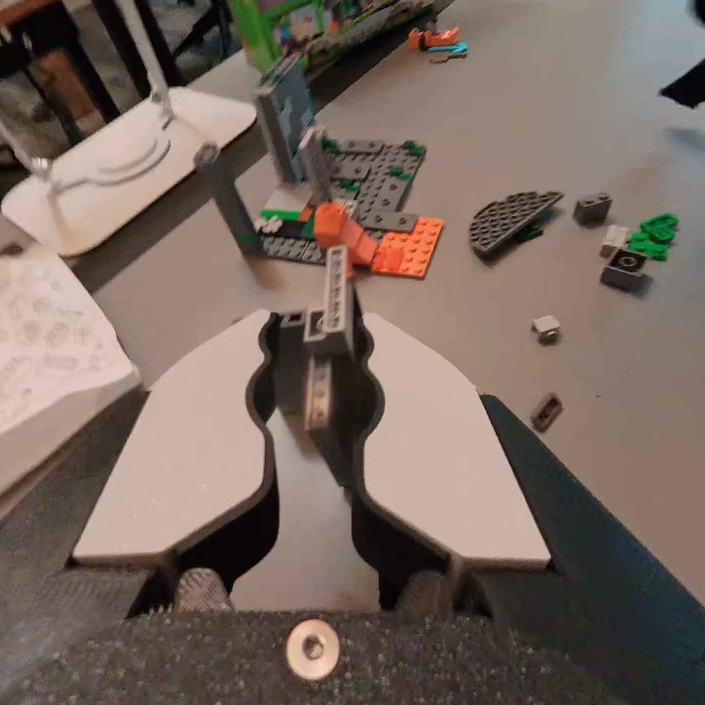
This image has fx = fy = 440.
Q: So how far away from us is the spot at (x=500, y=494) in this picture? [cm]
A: Approximately 7.4cm.
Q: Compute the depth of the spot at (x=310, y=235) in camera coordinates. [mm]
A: Approximately 290mm.
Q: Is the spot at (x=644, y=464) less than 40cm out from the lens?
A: yes
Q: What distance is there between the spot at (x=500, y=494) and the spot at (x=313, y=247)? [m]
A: It comes to 0.235m.
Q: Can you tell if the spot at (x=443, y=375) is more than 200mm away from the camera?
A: no
